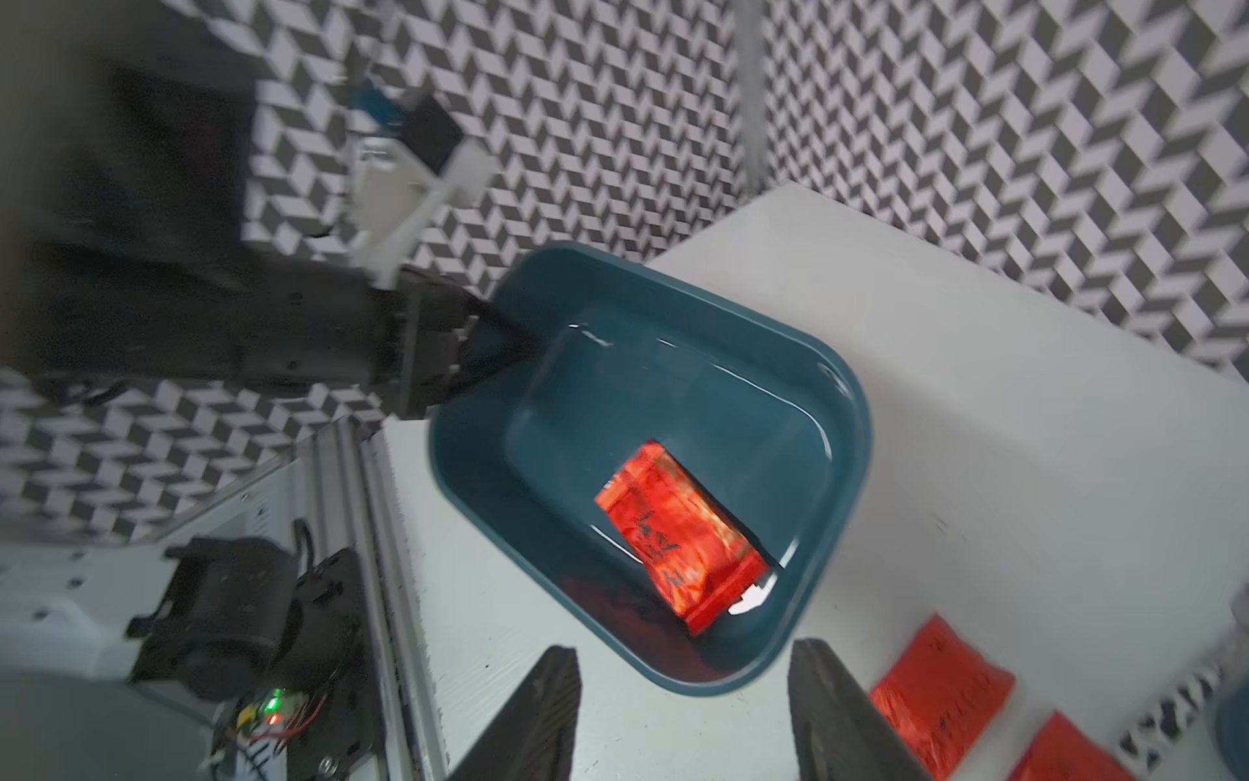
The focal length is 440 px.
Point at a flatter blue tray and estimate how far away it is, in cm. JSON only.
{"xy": [652, 362], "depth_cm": 29.8}
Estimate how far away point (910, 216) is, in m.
0.54
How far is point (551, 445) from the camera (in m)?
0.31
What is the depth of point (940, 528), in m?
0.35
